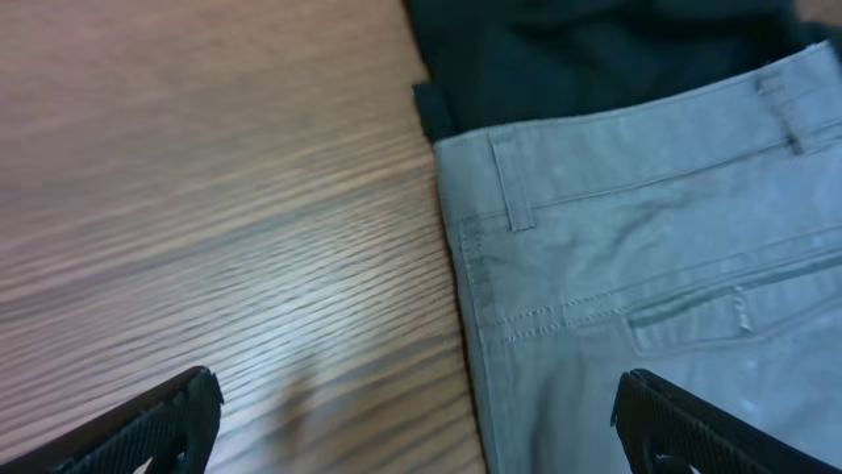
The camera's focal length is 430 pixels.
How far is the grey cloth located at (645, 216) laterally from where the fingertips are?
Right: 4.2 inches.

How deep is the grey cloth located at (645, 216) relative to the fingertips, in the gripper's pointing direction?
4.4 inches.

